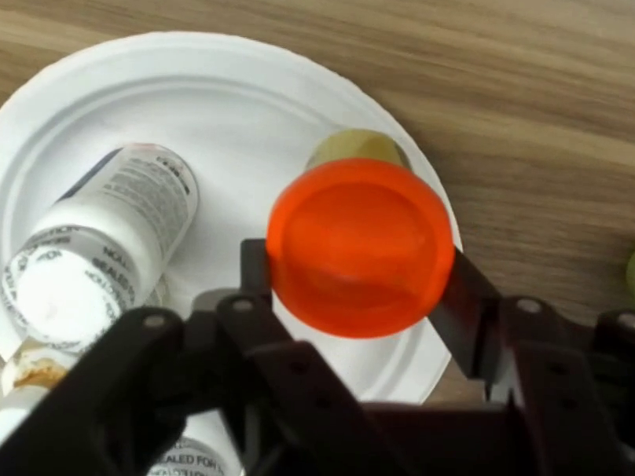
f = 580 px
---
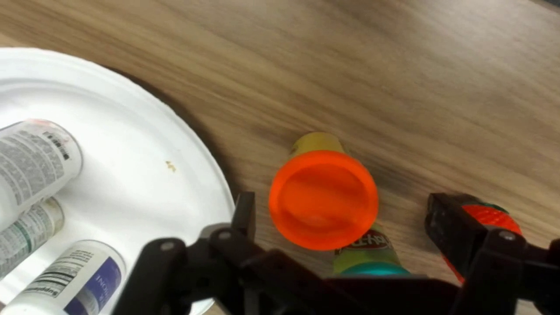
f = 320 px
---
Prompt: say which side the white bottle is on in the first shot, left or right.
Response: Left.

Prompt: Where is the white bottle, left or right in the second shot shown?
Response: Left.

